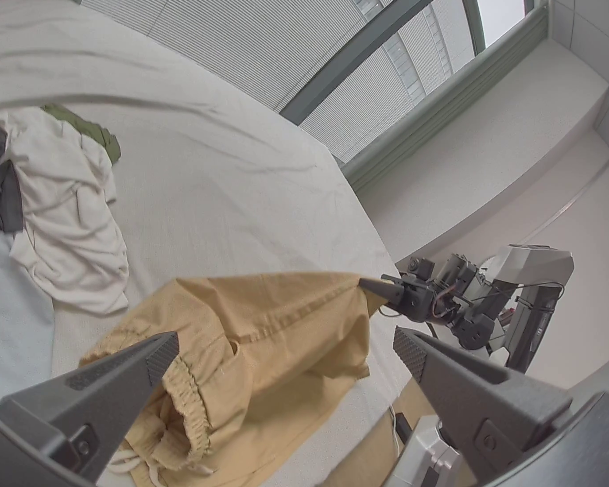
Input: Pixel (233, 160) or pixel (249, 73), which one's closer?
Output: Pixel (233, 160)
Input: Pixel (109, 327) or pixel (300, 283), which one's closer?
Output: Pixel (109, 327)
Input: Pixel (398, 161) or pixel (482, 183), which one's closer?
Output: Pixel (482, 183)
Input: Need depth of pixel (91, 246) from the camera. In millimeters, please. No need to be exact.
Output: 207 millimetres
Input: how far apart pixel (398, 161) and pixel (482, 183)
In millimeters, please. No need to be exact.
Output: 762 millimetres
